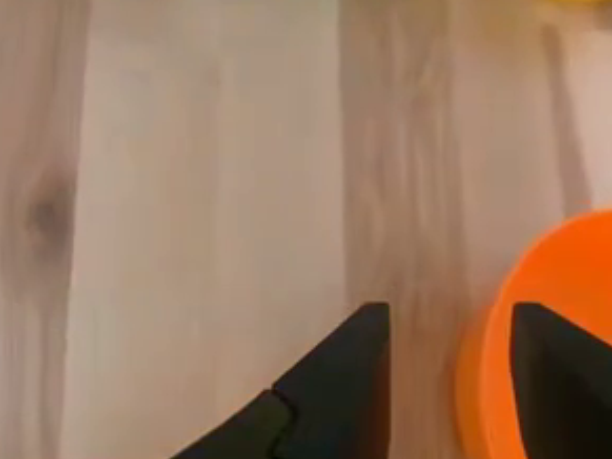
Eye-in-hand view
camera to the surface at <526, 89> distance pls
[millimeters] about 273 mm
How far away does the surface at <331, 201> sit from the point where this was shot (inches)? about 9.6 in
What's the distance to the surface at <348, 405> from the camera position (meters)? about 0.071 m
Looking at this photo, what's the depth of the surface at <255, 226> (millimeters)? about 236 mm
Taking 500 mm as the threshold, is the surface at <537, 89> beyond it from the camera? no
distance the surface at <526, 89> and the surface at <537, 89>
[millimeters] about 5 mm
